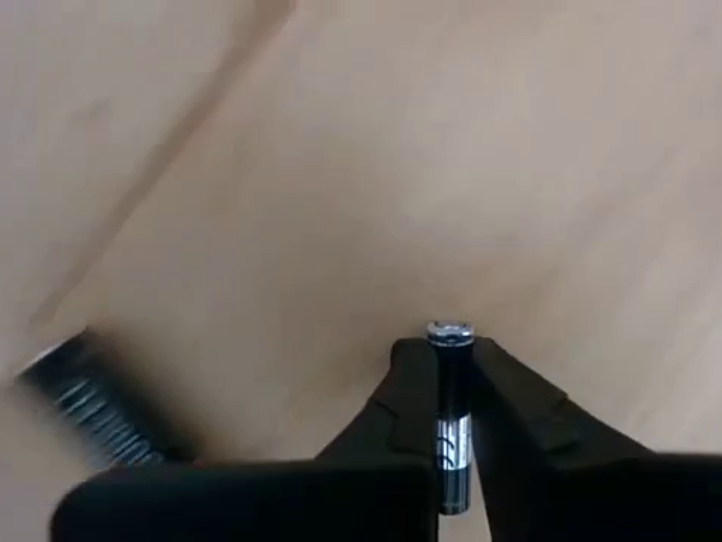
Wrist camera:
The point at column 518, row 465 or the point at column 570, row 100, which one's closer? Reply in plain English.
The point at column 518, row 465 is nearer the lens.
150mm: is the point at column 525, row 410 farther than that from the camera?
No.
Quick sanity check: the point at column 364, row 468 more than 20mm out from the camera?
Yes.
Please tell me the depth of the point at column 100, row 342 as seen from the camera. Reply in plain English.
Looks like 93mm.
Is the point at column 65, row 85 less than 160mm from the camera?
Yes.
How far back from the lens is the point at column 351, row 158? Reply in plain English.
The point at column 351, row 158 sits about 93mm away.
